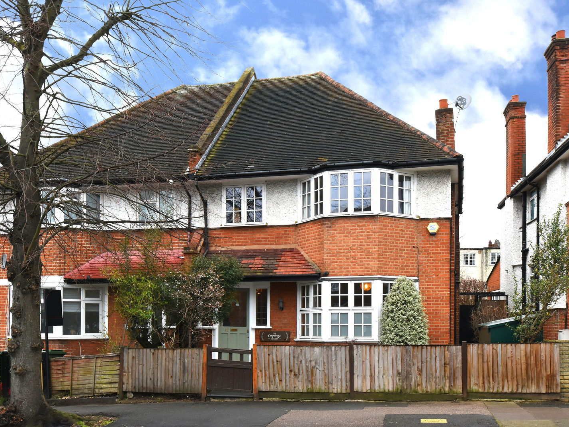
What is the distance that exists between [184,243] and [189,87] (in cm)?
918

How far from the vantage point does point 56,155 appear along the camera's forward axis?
32.8ft

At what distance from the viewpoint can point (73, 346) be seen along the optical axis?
704 inches

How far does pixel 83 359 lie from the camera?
45.1 feet

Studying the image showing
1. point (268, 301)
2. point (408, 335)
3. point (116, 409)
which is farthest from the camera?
point (268, 301)

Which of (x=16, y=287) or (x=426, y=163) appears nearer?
(x=16, y=287)

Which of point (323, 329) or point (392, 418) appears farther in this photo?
point (323, 329)

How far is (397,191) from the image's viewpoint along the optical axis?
16.7m

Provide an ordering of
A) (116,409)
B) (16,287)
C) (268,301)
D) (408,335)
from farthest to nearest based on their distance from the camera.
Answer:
(268,301) > (408,335) > (116,409) > (16,287)

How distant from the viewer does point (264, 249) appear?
17863 mm

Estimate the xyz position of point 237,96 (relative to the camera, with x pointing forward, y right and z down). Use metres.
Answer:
(22.04, -1.72, -4.27)

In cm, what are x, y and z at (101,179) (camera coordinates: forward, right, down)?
(941, -286, -53)

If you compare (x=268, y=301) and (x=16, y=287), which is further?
(x=268, y=301)

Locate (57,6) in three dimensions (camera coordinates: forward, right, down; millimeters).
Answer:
(9776, -3684, -3364)

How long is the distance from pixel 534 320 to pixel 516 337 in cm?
288

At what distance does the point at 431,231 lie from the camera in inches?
654

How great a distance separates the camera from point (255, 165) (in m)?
17.8

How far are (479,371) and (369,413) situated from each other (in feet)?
8.45

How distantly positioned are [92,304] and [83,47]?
10292 millimetres

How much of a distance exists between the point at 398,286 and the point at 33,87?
9760mm

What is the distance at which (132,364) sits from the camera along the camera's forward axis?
1362 centimetres

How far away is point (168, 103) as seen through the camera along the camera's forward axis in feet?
35.5

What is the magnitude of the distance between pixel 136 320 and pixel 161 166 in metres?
4.08
